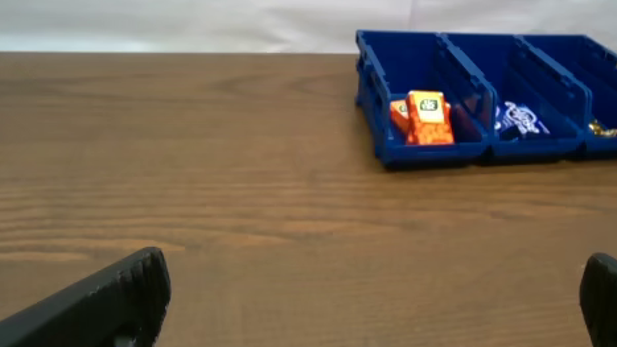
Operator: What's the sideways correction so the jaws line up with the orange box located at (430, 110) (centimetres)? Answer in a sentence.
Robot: Measured sideways from the fingers, the position of the orange box located at (430, 110) is 4 cm to the right.
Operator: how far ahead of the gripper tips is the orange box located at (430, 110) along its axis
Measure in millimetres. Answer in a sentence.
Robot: To be level with the orange box located at (430, 110), the gripper must still advance 306 mm.
